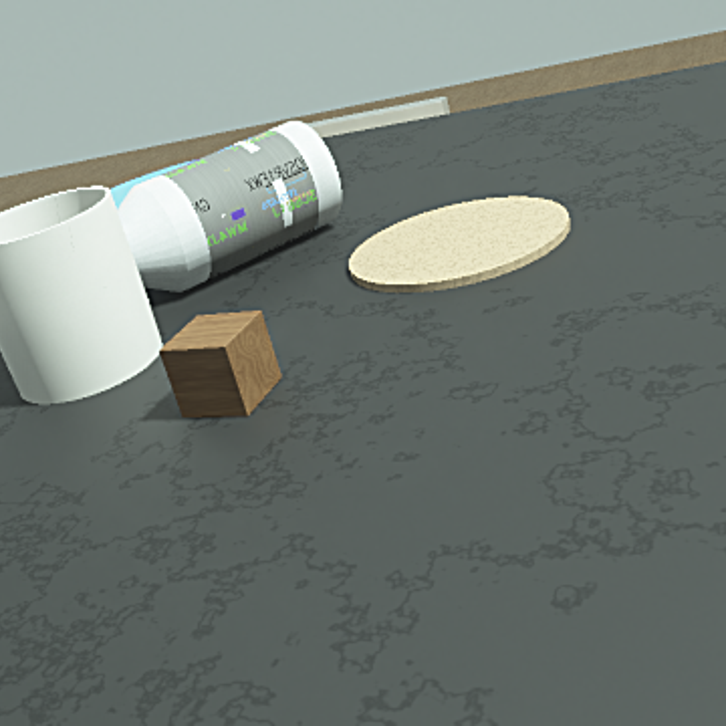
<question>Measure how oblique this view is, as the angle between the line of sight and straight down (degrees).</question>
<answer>66</answer>
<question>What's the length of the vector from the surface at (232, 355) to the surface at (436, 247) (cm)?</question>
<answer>14.6</answer>
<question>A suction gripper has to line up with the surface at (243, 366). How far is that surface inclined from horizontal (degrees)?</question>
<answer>89</answer>
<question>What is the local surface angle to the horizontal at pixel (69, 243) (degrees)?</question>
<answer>90</answer>
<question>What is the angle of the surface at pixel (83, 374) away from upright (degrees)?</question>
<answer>2</answer>
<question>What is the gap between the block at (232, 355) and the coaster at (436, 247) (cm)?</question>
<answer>7.8</answer>
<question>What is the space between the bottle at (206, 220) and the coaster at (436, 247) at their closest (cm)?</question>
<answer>3.8</answer>
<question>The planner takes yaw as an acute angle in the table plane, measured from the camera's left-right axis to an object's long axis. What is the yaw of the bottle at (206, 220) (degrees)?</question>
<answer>36</answer>
